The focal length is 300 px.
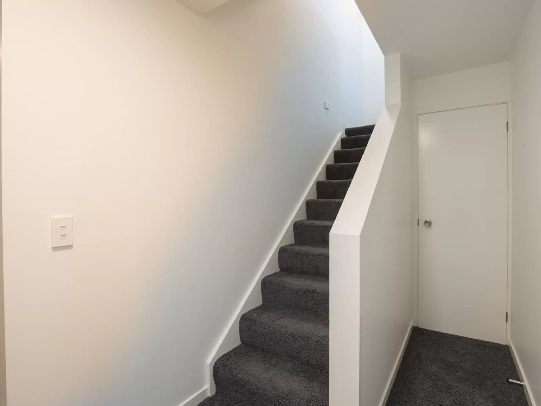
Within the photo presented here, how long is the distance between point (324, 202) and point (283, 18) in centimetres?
159

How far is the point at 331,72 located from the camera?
3372mm

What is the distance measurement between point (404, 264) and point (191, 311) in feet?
5.55

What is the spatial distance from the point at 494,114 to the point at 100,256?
9.65ft

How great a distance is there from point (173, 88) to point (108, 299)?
1.06 m

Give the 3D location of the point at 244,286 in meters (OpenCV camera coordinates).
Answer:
(-0.18, 0.58, 2.11)

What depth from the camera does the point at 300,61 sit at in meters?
2.81

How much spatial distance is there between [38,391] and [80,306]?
302mm

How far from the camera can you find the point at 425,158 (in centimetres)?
274

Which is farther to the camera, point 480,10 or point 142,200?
point 480,10

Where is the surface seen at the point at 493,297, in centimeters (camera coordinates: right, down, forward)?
(182, 77, 249)

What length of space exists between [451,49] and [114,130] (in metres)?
2.34

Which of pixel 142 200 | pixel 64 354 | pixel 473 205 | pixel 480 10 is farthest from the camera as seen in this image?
pixel 473 205

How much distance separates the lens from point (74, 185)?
1.18 meters

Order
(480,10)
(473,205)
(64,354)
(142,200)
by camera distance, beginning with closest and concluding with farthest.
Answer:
(64,354) < (142,200) < (480,10) < (473,205)

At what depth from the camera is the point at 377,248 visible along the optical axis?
162cm

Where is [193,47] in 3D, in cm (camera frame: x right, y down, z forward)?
(-43, -87, 171)

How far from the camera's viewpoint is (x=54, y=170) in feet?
3.66

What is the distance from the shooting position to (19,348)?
1037 millimetres

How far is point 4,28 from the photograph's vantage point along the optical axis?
0.99 metres

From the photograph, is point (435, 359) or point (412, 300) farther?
point (412, 300)

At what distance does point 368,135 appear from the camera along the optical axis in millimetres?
3385
